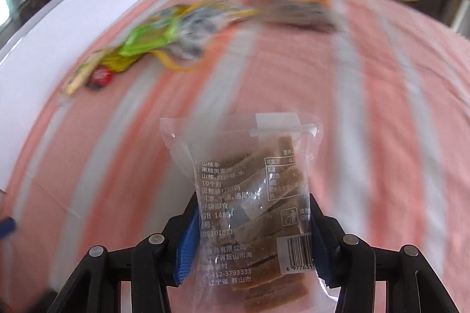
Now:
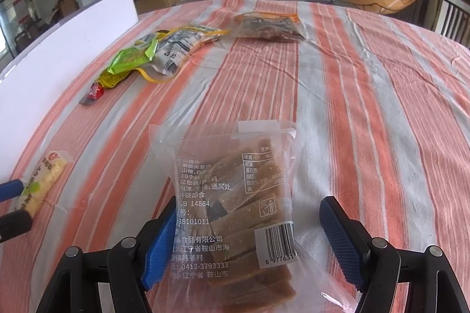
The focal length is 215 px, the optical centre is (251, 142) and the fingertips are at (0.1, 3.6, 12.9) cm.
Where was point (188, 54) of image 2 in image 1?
[212, 36]
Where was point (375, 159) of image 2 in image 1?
[405, 181]
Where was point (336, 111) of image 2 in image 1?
[371, 121]
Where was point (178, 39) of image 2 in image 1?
[200, 18]
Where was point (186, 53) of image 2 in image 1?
[209, 35]
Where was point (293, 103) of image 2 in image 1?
[327, 107]
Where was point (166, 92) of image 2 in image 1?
[188, 80]
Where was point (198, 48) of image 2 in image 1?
[223, 30]
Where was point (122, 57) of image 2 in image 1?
[137, 36]
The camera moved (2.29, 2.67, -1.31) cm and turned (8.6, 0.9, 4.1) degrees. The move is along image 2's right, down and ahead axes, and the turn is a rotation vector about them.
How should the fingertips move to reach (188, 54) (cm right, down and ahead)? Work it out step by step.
In image 1: (212, 36)
Lens distortion: large, but it mostly cancels out here
Without the rotation = (212, 36) rotated by (-8.6, -0.9, -4.1) degrees = (205, 76)
Parallax in y = 76 - 54 = 22 px
Pixels from centre = 76 - 142 = -66 px
Depth = (focal length * move down - pixels from centre * move ahead) / parallax = (215 * 2.67 - (-66) * (-1.31)) / 22 = (574.05 - 86.46) / 22 = 487.59 / 22 = 22.2 cm
Right of the camera ≈ -7.1 cm
Down from the camera ≈ -10.0 cm
Offset = (right, down, depth) - fingertips = (-7.1, -10.0, 22.2) - (0.1, 3.6, 12.9) = (-7.2, -13.6, 9.3) cm
Between the fingers? no
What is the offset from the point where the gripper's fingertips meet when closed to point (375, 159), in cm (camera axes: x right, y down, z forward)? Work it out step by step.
In image 1: (405, 181)
Lens distortion: too large to triangulate
Depth by eye ≈ 13.8 cm
Right of the camera ≈ 9.1 cm
Down from the camera ≈ 1.3 cm
Offset = (right, down, depth) - fingertips = (9.1, 1.3, 13.8) - (0.1, 3.6, 12.9) = (9.0, -2.3, 0.9) cm
Between the fingers? no
